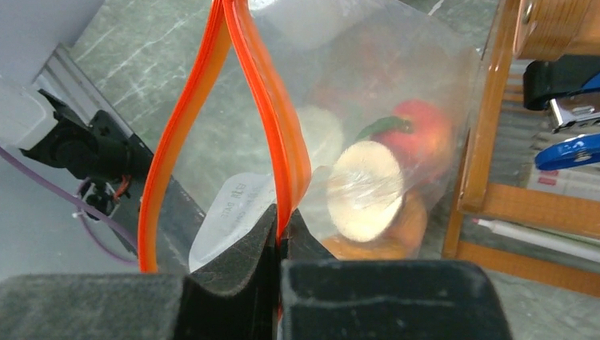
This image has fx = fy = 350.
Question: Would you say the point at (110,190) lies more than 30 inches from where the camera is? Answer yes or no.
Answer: no

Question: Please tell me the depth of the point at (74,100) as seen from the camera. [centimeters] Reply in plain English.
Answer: The camera sees the point at (74,100) at a depth of 59 centimeters.

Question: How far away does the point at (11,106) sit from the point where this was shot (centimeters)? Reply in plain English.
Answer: The distance between the lens and the point at (11,106) is 35 centimeters.

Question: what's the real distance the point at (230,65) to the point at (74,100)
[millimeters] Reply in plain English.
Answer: A string stretched from the point at (230,65) to the point at (74,100) would measure 310 millimeters.

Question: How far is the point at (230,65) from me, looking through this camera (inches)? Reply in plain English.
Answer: The range from the camera to the point at (230,65) is 19 inches.

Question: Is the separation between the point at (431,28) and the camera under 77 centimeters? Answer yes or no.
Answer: yes

